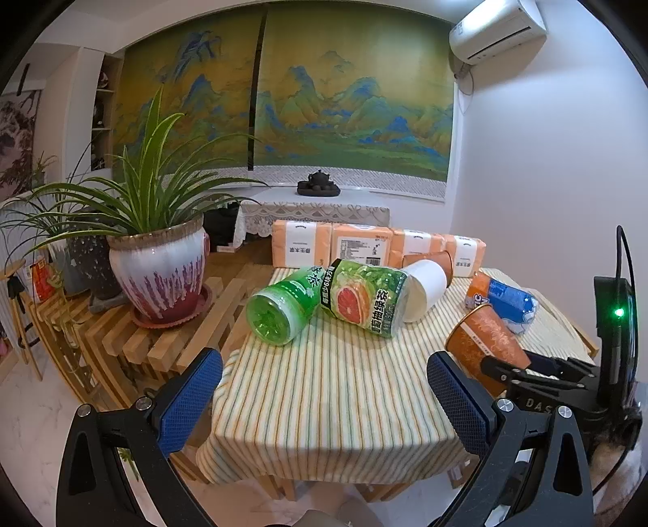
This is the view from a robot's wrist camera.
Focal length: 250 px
distance from camera to the green bottle seen at (284, 308)?
256 millimeters.
distance from camera to the point at (484, 222)?
1358 millimeters.
distance from camera to the potted plant seen at (158, 268)?
259 millimeters.
distance from camera to the white cup seen at (425, 284)?
313 millimeters.
distance from camera to the point at (248, 124)?
1500 millimeters.
distance from camera to the grapefruit-label bottle seen at (365, 298)?
280 millimeters.
